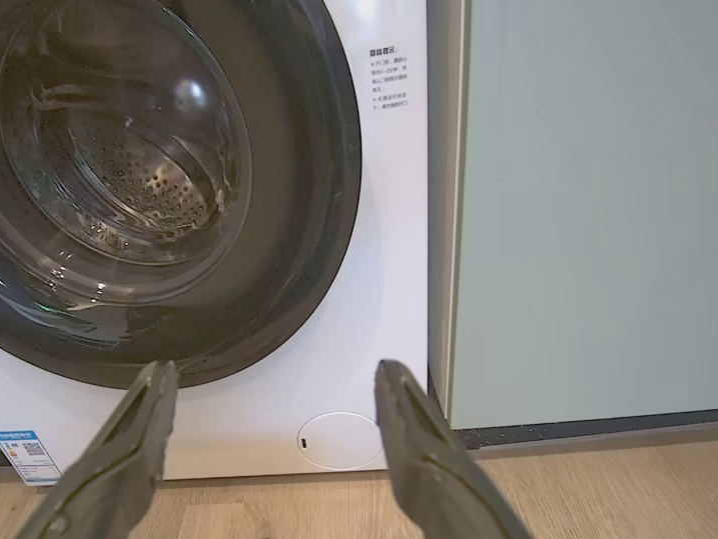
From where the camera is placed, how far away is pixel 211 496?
0.67 m

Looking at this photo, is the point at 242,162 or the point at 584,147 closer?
the point at 242,162

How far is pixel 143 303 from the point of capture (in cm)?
51.1

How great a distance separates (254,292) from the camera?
0.48 meters

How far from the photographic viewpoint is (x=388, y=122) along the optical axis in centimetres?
44.7

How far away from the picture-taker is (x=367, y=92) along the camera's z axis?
43.2 centimetres

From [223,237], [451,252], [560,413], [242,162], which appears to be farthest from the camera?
[560,413]

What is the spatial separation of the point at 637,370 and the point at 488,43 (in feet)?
1.41

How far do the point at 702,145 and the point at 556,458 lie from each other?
1.419 ft

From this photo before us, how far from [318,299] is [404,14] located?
0.26 metres

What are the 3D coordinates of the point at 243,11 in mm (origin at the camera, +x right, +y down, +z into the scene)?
(-87, -194, 367)

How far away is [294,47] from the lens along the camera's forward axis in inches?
14.92

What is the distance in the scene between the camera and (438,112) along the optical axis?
1.535 feet

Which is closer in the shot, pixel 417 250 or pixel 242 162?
pixel 242 162

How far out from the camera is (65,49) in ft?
1.33

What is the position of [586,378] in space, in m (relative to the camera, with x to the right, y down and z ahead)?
(0.270, 0.132, 0.641)

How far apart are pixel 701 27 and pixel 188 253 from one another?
1.659ft

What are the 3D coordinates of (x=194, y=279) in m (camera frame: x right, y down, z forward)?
(-0.176, 0.010, 0.503)

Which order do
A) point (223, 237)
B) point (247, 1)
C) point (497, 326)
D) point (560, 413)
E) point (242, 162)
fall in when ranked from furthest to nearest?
point (560, 413) > point (497, 326) > point (223, 237) > point (242, 162) > point (247, 1)

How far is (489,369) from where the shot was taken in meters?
0.62

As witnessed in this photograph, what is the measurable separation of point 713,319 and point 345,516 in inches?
19.43
